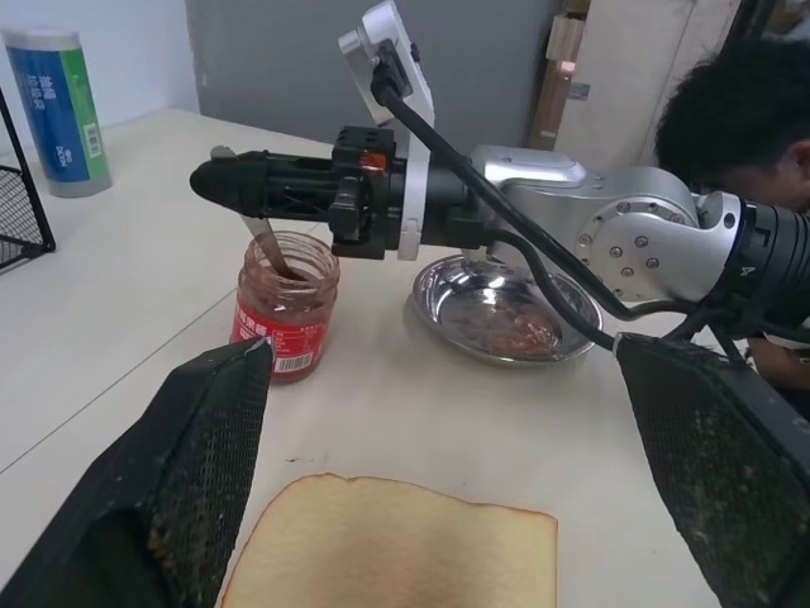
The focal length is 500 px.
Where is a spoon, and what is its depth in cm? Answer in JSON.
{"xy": [260, 236], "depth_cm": 27.1}
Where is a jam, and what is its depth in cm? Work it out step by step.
Pixel: (287, 295)
Opposite edges: (237, 294), (329, 319)
Size in pixels = sqrt((329 - 237)^2 + (319 - 294)^2) = 95 px
Real size: about 5.6 cm
Depth = focal length * real size / size in pixels = 500 * 5.6 / 95 = 29.5 cm
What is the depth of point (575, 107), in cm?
83.2
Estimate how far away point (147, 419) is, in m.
0.07
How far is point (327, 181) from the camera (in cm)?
23.8
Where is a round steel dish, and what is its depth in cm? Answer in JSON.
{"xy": [505, 310], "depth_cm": 39.0}
